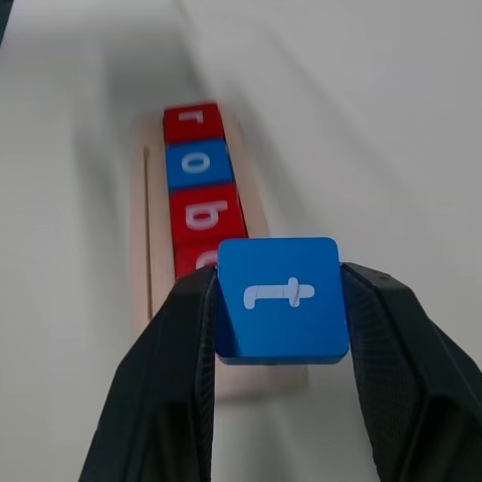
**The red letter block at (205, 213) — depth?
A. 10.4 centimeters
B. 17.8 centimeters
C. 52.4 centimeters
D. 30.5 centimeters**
B.

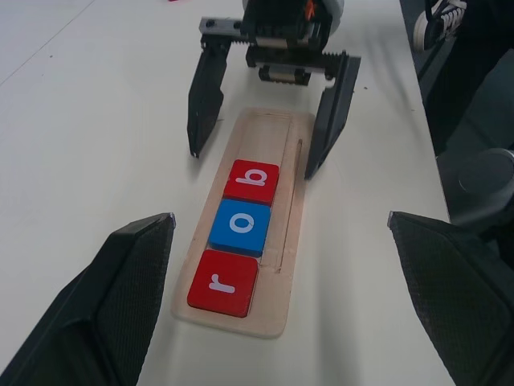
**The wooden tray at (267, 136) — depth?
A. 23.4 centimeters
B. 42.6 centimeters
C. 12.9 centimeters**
A.

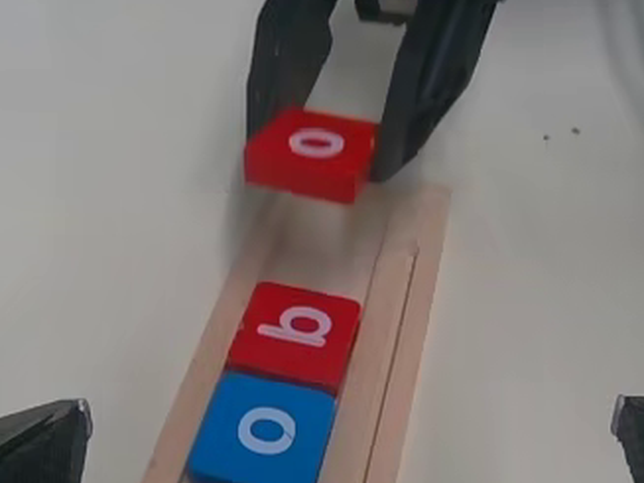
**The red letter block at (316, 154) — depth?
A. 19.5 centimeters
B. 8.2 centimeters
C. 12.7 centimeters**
A.

